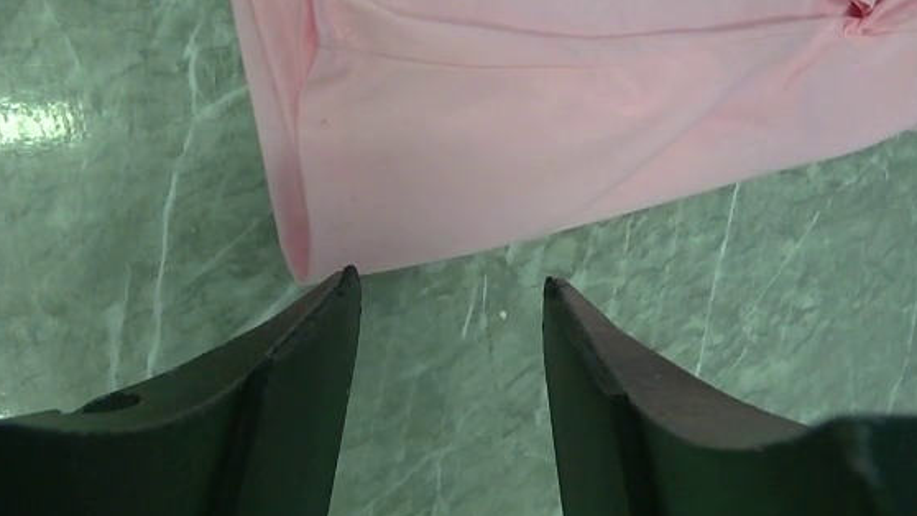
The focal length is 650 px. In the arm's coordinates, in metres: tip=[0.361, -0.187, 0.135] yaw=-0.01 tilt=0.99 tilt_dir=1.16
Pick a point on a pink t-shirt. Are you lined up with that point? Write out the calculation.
Pink t-shirt: pixel (523, 27)
Spot straight below the gripper: (311, 257)
Offset right in the picture ≈ 0.097 m
Offset up in the picture ≈ 0.102 m
Picture right, in the arm's axes = (cos(yaw), sin(yaw)) = (cos(-0.01), sin(-0.01)) = (1.000, -0.010)
Picture up, in the arm's axes = (-sin(yaw), cos(yaw)) = (0.010, 1.000)
Move = offset right × picture right + offset up × picture up = 0.097 × (1.000, -0.010) + 0.102 × (0.010, 1.000) = (0.098, 0.101) m
Goal = tip + move = (0.361, -0.187) + (0.098, 0.101) = (0.459, -0.086) m
Length of the move = √(0.098² + 0.101²) = 0.141 m
Lined up (within 0.02 m)? 0.141 ≥ 0.02, so no
